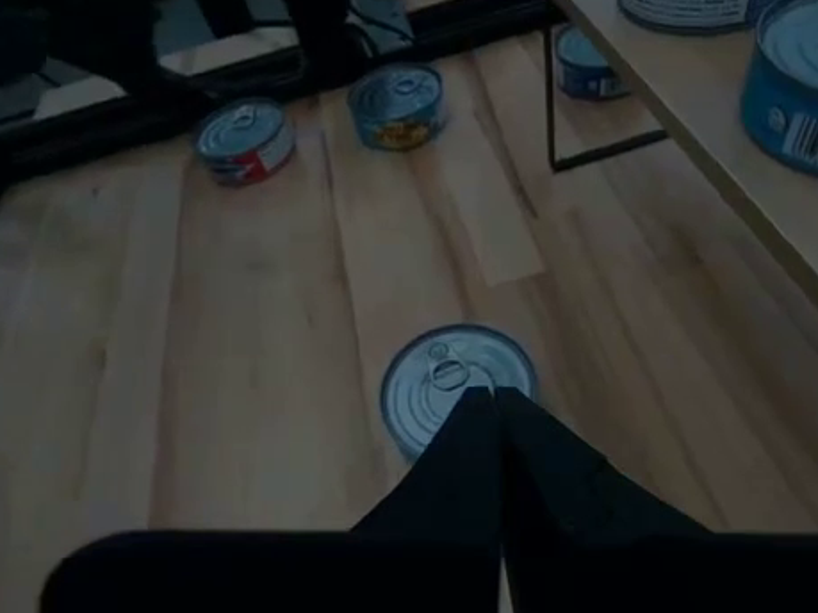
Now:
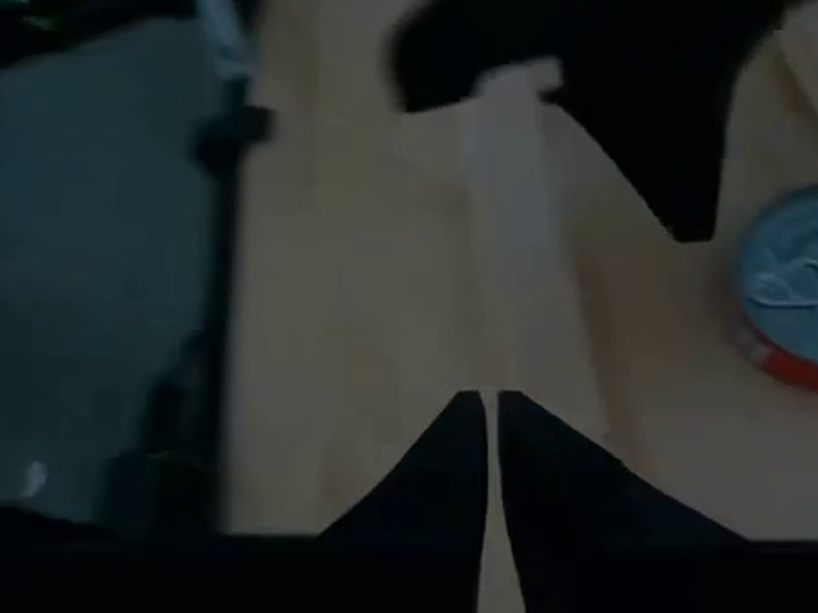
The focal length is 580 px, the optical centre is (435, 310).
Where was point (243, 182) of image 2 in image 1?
out of view
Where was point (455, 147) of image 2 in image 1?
[108, 314]
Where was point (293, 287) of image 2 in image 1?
out of view
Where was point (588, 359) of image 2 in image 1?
[153, 474]
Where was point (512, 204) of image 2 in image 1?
[135, 356]
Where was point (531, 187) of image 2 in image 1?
[152, 343]
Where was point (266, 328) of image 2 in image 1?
out of view
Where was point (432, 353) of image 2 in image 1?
[41, 481]
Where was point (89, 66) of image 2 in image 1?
out of view
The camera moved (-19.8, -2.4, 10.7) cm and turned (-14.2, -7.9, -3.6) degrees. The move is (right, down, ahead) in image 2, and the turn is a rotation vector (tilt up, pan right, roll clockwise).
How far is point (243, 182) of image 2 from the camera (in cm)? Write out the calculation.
In image 1: out of view, so can't triangulate
Depth by eye ≈ 38.6 cm
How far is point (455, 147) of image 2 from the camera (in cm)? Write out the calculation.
In image 1: (108, 314)
Lens distortion: small
Without the rotation = (108, 314) rotated by (14.2, 7.9, 3.6) degrees = (203, 154)
Shift in x = 203 − 455 = -252 px
Pixels from centre = 203 − 435 = -232 px
Depth = (focal length × move right − pixels from centre × move ahead) ÷ shift = (580 × (-19.8) − (-232) × 10.7) ÷ (-252) = (-11484 − (-2482.4)) ÷ (-252) = -9001.6 ÷ (-252) = 35.7 cm
